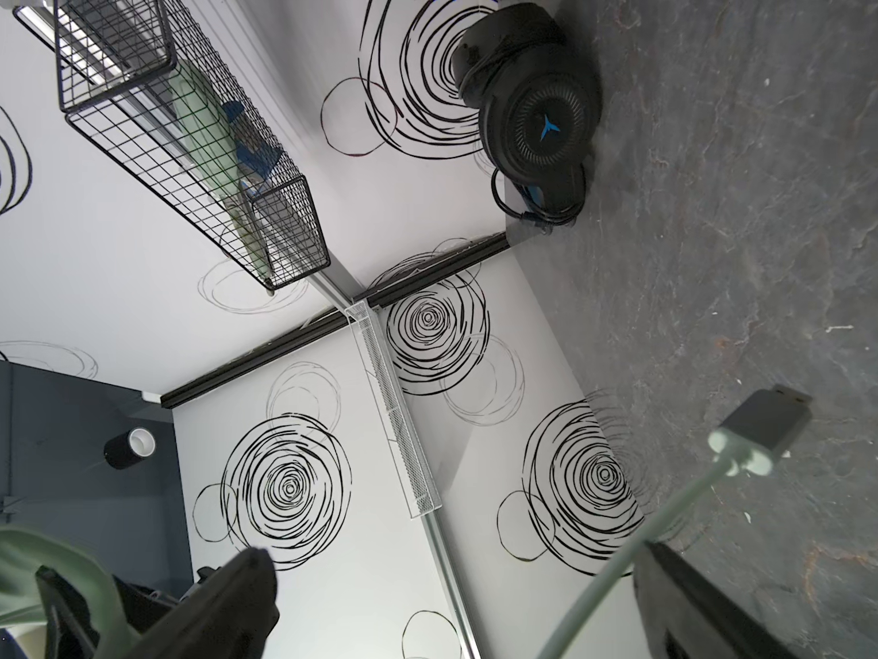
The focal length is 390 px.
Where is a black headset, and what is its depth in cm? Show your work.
Position in the image: (524, 80)
Opposite edges: (479, 134), (600, 93)
Span in the image = sqrt((600 - 479)^2 + (134 - 93)^2) = 128 px
True span: about 10.1 cm
Distance from the camera = focal length * true span / span in the image = 390 * 10.1 / 128 = 30.8 cm
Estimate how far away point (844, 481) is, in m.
0.235
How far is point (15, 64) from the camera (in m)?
0.375
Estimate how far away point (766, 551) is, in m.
0.349
